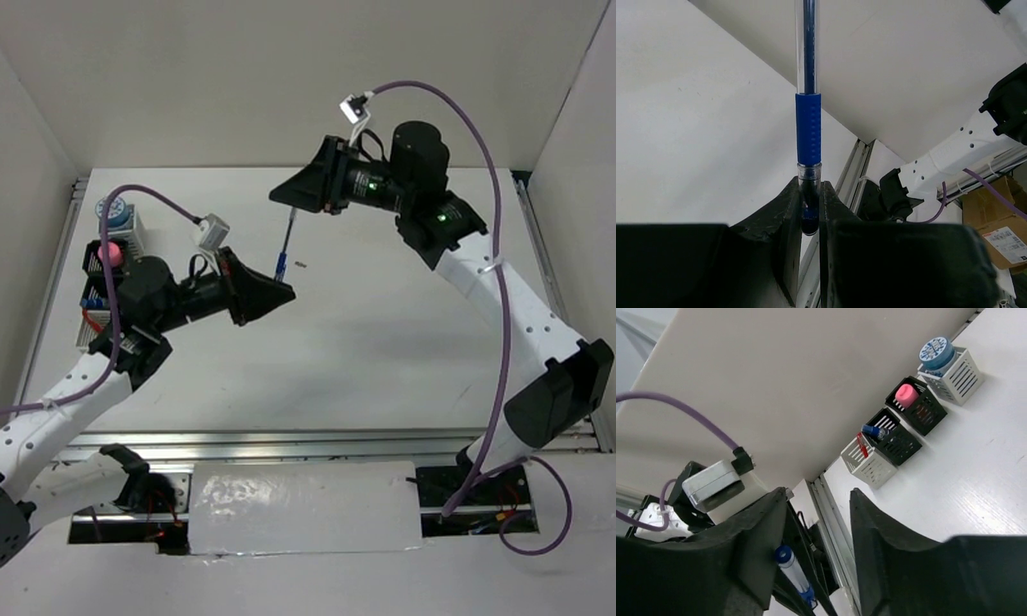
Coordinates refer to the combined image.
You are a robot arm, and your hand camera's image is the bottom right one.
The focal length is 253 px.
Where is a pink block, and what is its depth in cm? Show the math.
Position in the image: (906, 393)
Endpoints: (899, 387), (913, 403)
Span in the image = sqrt((913 - 899)^2 + (403 - 387)^2) = 21 px
Actual span ≈ 4.5 cm
Distance from the camera = focal length * actual span / span in the image = 253 * 4.5 / 21 = 54.2 cm
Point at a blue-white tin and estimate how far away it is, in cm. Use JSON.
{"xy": [936, 352], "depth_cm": 50.6}
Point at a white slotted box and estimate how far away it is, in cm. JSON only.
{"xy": [955, 375], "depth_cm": 52.1}
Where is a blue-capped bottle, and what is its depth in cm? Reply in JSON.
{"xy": [871, 430], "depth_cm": 59.8}
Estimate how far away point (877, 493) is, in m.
0.636
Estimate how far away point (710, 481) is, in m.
0.203
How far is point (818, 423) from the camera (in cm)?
76.9
